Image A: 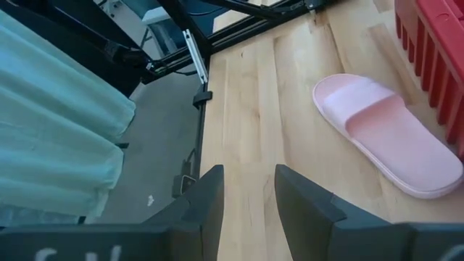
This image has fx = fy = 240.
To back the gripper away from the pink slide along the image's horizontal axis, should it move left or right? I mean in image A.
left
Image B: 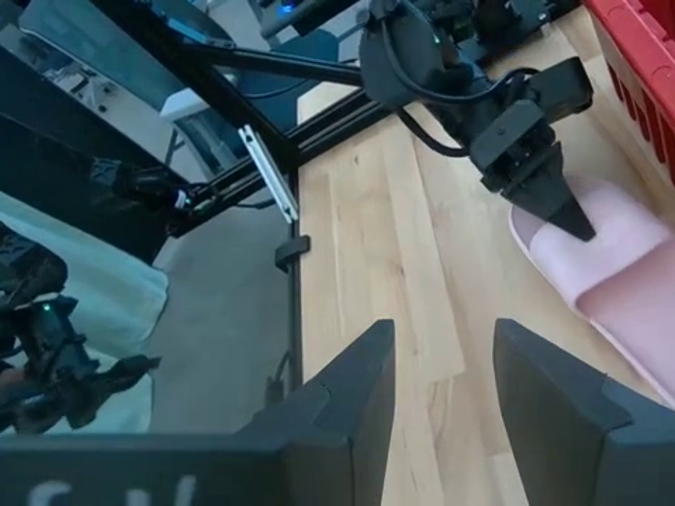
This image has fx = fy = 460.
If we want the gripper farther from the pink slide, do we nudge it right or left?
left
